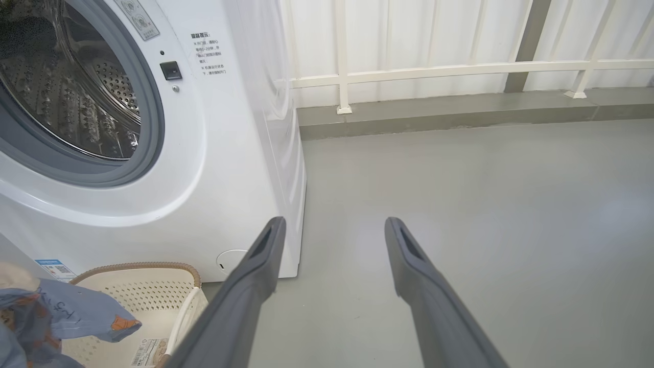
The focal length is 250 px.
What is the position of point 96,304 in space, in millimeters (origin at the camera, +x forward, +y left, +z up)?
(264, 247, -133)

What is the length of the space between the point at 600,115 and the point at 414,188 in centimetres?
94.4

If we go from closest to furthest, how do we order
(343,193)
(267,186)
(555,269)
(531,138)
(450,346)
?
(450,346)
(267,186)
(555,269)
(343,193)
(531,138)

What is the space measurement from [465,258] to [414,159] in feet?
1.401

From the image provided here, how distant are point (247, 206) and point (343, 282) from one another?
0.894ft

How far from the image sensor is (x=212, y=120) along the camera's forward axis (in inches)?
12.96

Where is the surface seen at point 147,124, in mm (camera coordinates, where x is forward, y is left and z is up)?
(346, 244, 79)

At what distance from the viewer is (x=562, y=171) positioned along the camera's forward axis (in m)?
0.767

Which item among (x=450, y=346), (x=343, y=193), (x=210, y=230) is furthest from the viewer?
(x=343, y=193)

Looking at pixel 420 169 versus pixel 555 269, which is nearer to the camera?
pixel 555 269

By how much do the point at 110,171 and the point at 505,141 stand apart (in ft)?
3.871

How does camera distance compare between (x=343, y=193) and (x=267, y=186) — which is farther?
(x=343, y=193)

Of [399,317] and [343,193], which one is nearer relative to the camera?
[399,317]

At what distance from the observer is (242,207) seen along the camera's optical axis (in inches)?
16.49

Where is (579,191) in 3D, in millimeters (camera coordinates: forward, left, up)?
(690, -723, -28)

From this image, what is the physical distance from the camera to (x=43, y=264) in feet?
1.681

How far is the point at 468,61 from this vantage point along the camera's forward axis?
41.07 inches

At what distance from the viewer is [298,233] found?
23.34 inches

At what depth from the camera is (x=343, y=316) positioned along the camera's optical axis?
1.591 ft

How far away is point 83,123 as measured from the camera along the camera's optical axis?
0.486 meters

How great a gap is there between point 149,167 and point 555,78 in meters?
1.593

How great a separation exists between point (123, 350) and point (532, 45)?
1.599 m

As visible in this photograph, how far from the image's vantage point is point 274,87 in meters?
0.446
